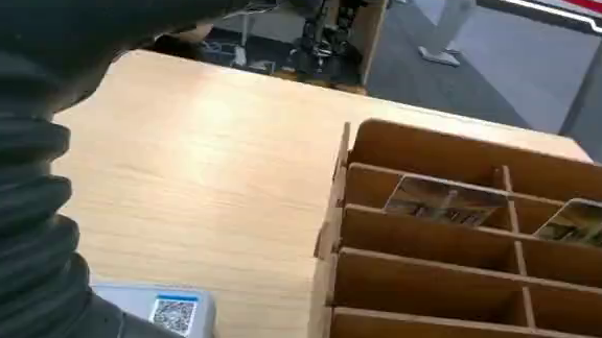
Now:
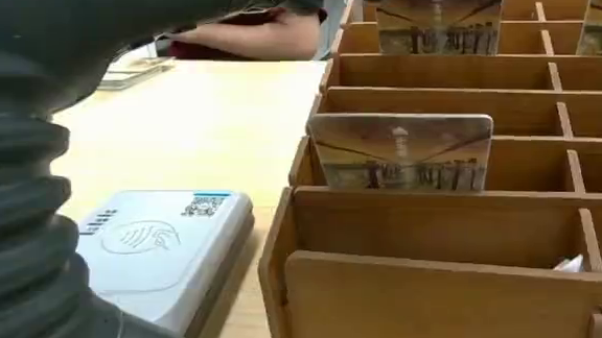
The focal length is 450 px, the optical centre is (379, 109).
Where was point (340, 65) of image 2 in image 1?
[347, 214]
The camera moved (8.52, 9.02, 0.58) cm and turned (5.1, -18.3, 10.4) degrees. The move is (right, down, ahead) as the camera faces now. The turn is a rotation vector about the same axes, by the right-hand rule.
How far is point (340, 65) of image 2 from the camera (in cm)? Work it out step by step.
In image 1: (347, 214)
Lens distortion: small
With the camera's turn undone = (347, 214) rotated by (-5.1, 18.3, -10.4) degrees = (519, 253)
Disparity in y = 253 - 65 = 188 px
Pixels from centre = 253 - 109 = 144 px
Depth = (focal length * move down - pixels from centre * move ahead) / disparity = (450 * 9.02 - 144 * 0.58) / 188 = (4059 - 83.52) / 188 = 3975.48 / 188 = 21.1 cm
